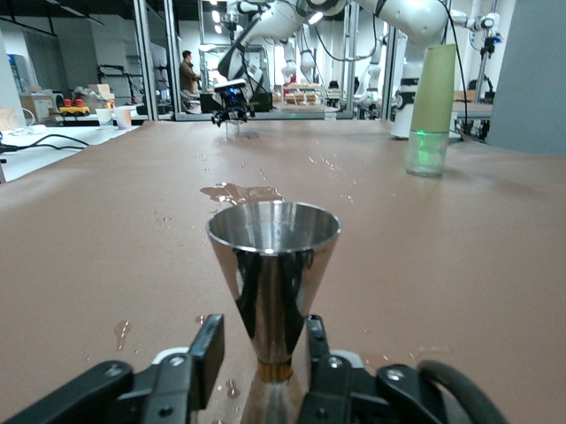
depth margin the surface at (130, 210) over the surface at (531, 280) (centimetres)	17.1
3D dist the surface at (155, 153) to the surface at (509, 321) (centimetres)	85.3
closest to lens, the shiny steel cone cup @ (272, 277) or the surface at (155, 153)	shiny steel cone cup @ (272, 277)
